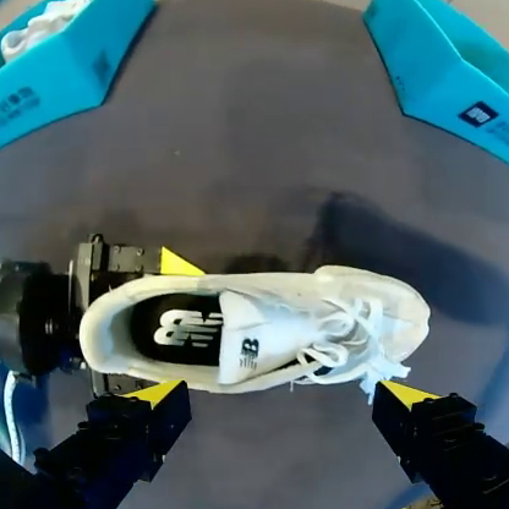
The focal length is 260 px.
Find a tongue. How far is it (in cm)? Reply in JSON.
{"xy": [263, 337], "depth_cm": 14.6}
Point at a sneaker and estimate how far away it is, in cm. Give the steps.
Position in the image: (337, 324)
Edges: (252, 391), (255, 272)
Size in the image = sqrt((255 - 252)^2 + (391 - 272)^2) = 119 px
Physical size: about 7.3 cm
Depth = focal length * physical size / size in the image = 260 * 7.3 / 119 = 15.9 cm
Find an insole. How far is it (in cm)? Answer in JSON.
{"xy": [174, 328], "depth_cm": 19.2}
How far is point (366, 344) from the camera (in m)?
0.17
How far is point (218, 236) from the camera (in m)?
0.24
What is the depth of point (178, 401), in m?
0.09
